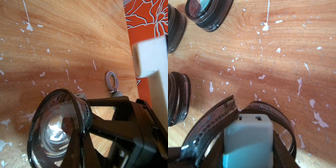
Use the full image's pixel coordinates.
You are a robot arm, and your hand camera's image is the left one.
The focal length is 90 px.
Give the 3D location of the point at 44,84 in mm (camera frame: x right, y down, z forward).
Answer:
(-68, 0, 161)

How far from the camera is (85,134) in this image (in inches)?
3.37

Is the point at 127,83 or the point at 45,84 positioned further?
the point at 127,83

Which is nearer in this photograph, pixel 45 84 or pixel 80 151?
pixel 80 151

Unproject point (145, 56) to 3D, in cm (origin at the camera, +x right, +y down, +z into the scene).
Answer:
(5.4, -2.3, 8.3)

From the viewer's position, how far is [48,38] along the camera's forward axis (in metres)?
0.177

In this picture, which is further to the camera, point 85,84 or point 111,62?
point 111,62

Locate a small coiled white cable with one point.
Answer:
(111,81)

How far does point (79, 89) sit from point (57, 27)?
13.4 centimetres

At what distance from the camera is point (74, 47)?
22.4 cm

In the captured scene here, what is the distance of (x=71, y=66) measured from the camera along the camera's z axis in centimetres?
21.0

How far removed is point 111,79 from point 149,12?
1.689ft

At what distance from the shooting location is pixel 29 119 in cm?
14.0

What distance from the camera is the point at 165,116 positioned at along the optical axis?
0.091m

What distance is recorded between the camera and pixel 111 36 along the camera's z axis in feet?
1.252

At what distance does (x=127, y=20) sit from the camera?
62.3 cm

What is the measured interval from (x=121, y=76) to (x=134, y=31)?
15.22 inches

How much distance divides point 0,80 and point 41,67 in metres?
0.058
